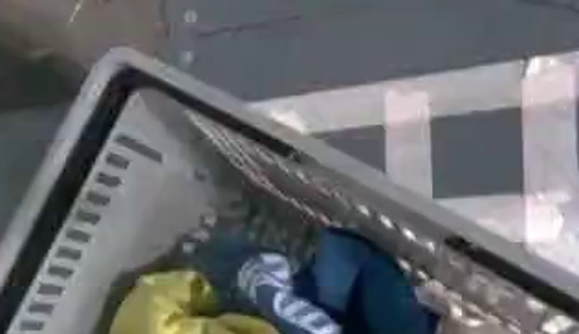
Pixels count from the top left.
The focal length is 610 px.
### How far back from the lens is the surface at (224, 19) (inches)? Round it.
approx. 27 in

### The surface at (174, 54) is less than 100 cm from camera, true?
yes

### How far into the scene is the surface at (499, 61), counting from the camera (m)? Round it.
approx. 0.56 m

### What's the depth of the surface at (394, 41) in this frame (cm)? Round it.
approx. 60 cm

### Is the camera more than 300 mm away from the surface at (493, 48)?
yes

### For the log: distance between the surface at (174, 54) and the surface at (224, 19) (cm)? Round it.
approx. 7 cm

